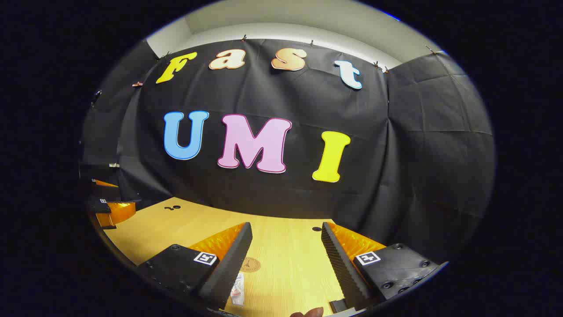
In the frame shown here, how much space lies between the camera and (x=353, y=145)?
69.8 cm

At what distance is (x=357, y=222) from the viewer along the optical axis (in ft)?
2.410

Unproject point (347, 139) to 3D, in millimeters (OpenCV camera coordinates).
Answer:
(347, -137, 687)

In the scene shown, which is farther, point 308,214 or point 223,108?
point 308,214

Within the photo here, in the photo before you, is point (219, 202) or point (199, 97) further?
point (219, 202)

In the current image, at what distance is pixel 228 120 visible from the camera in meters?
0.652

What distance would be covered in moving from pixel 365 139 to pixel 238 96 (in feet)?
2.437

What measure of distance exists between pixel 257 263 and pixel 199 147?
2.209ft

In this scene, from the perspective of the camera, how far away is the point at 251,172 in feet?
2.361

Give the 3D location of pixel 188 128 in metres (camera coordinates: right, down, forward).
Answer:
(-0.517, -0.212, 0.626)

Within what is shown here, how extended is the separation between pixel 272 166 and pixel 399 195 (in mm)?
730

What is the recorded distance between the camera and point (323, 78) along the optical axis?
619mm

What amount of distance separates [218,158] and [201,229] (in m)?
0.418

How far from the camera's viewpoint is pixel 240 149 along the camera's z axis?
0.689 meters

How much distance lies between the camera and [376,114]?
0.658 m

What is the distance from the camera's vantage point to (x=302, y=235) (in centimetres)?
56.9

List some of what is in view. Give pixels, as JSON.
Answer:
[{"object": "pale wall strip", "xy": [299, 31]}]
